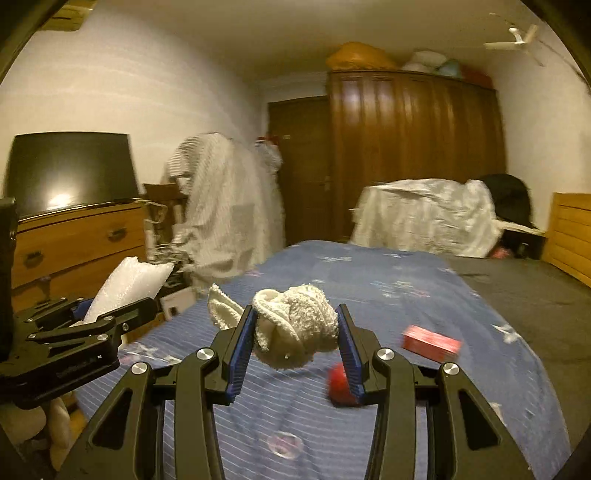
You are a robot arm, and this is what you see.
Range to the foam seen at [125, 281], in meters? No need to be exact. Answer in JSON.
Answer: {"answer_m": 0.16}
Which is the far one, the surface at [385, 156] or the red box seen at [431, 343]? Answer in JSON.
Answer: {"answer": "surface at [385, 156]"}
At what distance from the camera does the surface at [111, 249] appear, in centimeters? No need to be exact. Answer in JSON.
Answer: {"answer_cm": 76}
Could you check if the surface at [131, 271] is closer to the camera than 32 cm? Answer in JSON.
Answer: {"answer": true}
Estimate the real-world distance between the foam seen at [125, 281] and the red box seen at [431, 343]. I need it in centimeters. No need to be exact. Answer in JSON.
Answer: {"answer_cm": 51}
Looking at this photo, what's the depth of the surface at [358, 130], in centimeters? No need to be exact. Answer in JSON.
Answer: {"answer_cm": 198}
